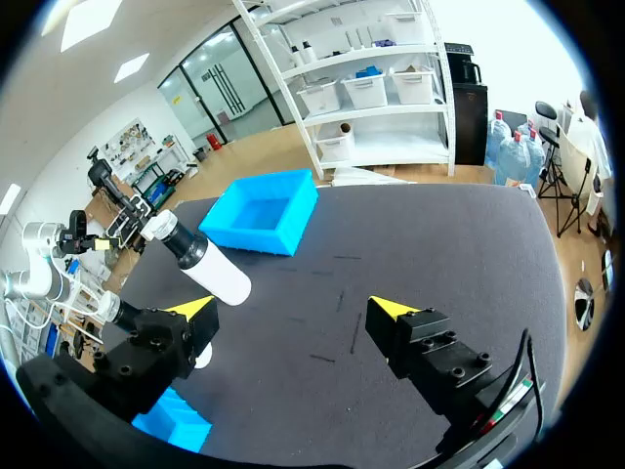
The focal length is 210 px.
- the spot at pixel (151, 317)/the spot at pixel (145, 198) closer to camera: The spot at pixel (151, 317)
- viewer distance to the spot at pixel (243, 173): 2.66 m
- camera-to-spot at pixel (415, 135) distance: 1.45 m
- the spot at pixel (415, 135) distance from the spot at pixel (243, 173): 2.13 m
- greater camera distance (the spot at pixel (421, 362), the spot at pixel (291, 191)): The spot at pixel (291, 191)
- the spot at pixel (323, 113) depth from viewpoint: 1.35 m
